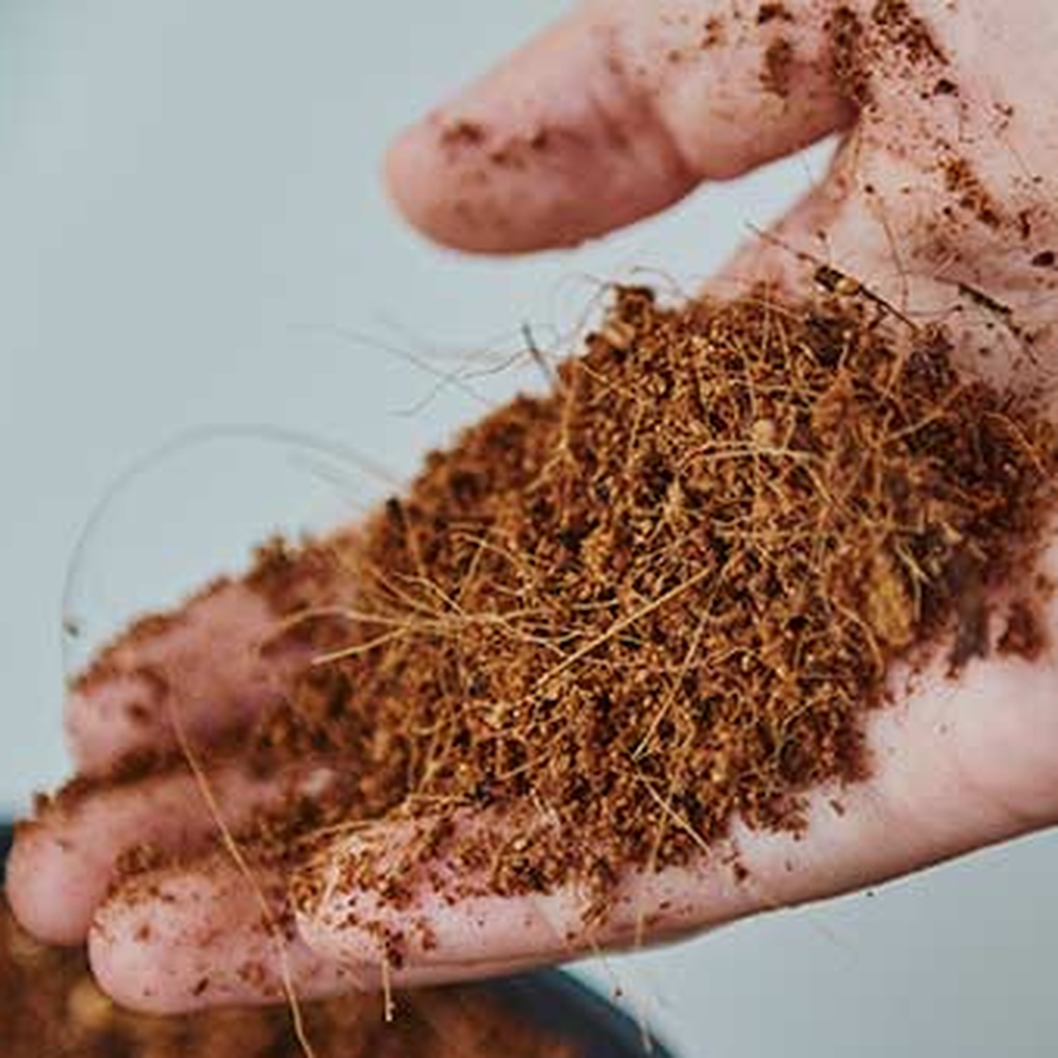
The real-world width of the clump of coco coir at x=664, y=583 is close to 2.4 inches.
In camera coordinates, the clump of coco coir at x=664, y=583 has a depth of 16.5 inches.
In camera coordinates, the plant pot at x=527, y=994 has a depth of 18.5 inches.
